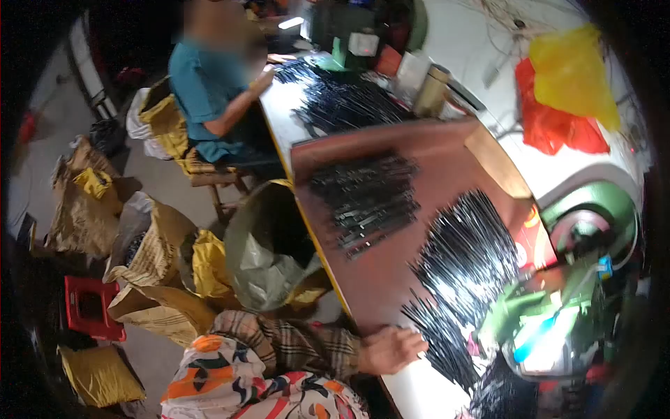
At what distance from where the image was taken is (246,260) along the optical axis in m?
0.502

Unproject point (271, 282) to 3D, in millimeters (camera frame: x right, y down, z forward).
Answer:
(-156, 157, 518)

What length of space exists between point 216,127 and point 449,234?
0.732 metres

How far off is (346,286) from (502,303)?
0.383 m

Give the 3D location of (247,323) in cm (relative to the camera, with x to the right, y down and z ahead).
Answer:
(-11.6, 13.9, 25.3)

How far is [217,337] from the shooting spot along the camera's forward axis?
20.7cm

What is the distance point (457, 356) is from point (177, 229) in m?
0.969

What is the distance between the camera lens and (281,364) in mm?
274

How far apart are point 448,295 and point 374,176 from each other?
0.973ft

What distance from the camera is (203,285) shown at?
17.43 inches

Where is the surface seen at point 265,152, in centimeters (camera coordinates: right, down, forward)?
(-25.3, -26.3, 75.6)

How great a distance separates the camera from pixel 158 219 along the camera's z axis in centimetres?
57.2

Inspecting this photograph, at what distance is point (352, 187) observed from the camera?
418 millimetres

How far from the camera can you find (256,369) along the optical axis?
0.629ft

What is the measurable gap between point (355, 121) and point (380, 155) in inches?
5.32

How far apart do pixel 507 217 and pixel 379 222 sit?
481 millimetres

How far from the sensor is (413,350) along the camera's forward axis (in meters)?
0.287

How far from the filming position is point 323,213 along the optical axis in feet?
1.328
